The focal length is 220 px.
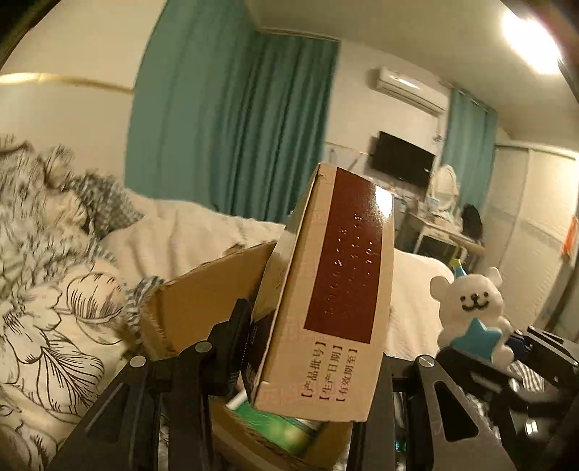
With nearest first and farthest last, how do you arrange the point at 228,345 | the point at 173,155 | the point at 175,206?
the point at 228,345, the point at 175,206, the point at 173,155

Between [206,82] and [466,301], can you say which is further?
[206,82]

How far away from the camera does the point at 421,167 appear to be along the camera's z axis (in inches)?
77.76

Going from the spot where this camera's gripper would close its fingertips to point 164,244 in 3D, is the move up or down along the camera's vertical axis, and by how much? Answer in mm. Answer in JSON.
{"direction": "up", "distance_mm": 45}

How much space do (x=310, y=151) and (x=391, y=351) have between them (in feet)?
7.036

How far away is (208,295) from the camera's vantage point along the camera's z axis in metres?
0.298

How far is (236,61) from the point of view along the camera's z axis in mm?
1519

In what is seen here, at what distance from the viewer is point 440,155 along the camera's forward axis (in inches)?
75.51

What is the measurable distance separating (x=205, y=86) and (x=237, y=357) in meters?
1.756

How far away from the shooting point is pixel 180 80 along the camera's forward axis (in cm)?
93.8

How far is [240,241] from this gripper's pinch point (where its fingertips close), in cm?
46.0

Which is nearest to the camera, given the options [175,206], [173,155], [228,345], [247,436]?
[228,345]

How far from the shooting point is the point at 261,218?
2526 mm

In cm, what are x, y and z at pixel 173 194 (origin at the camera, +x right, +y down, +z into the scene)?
(-71.0, -35.3, 133.0)

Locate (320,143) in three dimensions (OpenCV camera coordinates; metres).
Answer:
(0.402, -1.072, 2.093)

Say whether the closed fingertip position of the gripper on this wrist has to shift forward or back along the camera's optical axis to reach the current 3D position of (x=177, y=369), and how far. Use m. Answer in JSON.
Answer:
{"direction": "back", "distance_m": 0.070}

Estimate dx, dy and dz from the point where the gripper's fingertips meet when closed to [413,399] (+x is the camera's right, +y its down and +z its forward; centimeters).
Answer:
(4.5, 1.6, -7.9)

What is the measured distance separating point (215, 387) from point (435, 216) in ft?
8.354

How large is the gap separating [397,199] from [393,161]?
474 millimetres

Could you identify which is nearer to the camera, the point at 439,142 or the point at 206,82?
the point at 206,82

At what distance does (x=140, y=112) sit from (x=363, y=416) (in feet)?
3.901

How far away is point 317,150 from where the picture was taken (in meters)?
2.125

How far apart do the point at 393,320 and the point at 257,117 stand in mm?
2359

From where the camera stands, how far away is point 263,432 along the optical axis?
0.528 ft

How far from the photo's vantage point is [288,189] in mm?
2343

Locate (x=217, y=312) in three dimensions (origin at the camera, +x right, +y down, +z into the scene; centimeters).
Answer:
(-10.0, 10.2, 33.1)

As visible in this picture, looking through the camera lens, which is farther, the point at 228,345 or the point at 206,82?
the point at 206,82
